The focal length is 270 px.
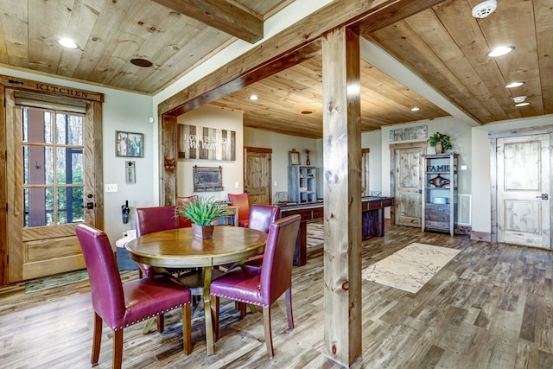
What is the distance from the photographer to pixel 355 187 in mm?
1786

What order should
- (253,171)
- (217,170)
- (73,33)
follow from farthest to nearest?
(253,171)
(217,170)
(73,33)

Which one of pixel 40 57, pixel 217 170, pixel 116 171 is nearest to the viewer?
pixel 40 57

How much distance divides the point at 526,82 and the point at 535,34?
4.72 ft

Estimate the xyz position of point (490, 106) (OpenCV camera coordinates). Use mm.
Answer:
(3452, -1255, 4379)

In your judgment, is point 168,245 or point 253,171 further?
point 253,171

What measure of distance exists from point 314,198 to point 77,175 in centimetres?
656

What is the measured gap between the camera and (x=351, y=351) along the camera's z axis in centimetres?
179

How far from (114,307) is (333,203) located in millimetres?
1484

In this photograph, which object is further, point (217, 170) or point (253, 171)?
point (253, 171)

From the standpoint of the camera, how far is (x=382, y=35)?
7.41 ft

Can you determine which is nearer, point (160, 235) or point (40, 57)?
point (160, 235)

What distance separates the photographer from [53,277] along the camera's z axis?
351cm

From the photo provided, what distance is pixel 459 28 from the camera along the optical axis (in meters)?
2.19

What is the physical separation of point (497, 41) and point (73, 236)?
5.29 m

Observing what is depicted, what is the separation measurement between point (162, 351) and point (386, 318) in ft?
6.22

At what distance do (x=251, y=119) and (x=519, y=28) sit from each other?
476 cm

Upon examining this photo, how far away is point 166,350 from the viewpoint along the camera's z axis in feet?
6.57

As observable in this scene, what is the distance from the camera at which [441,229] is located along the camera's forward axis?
20.0 feet

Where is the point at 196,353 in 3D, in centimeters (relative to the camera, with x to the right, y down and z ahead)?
(-58, 122, 196)

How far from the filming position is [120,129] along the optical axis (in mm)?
4102

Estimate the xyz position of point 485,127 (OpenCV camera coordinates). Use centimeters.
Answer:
(430, -118, 559)

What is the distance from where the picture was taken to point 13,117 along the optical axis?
11.0 ft
